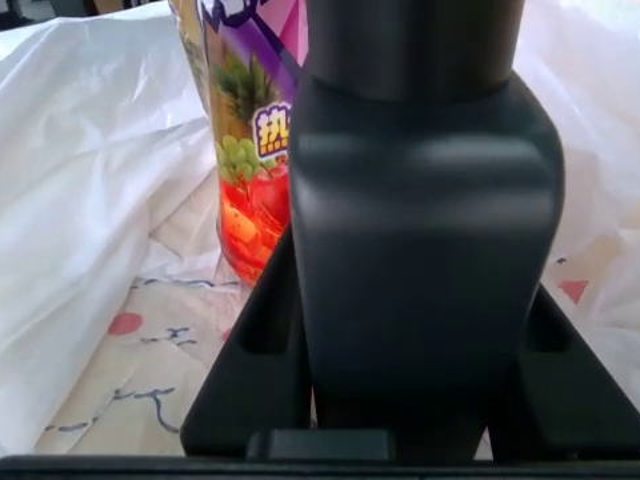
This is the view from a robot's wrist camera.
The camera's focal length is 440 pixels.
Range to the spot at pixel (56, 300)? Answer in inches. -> Looks like 6.5 in.
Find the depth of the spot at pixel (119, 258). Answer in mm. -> Around 183 mm.
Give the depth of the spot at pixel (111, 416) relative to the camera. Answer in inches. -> That's 5.2 in.
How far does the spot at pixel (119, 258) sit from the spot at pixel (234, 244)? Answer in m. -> Estimated: 0.059 m.
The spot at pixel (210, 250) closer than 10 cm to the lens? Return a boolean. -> False
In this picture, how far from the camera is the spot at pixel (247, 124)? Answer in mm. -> Roughly 123 mm.
